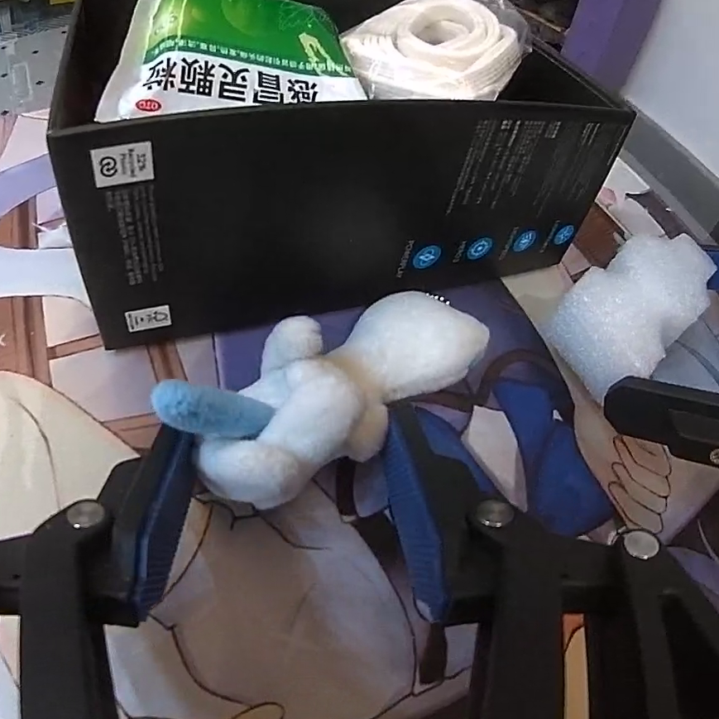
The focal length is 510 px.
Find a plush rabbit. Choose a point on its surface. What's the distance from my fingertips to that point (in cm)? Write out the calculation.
Where the fingertips would meet: pixel (292, 417), depth ≈ 13.1 cm
Plush rabbit: pixel (337, 390), depth ≈ 10.6 cm
Ahead = object depth - fingertip depth = 10.6 - 13.1 = -2.5 cm
Right of the fingertips ≈ 1.0 cm
Down from the fingertips ≈ -1.2 cm
Straight-line distance = sqrt(ahead^2 + right^2 + down^2) = sqrt((-2.5)^2 + 1.0^2 + (-1.2)^2) = 2.9 cm
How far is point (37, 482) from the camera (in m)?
0.117
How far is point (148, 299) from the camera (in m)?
0.135
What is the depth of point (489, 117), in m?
0.122
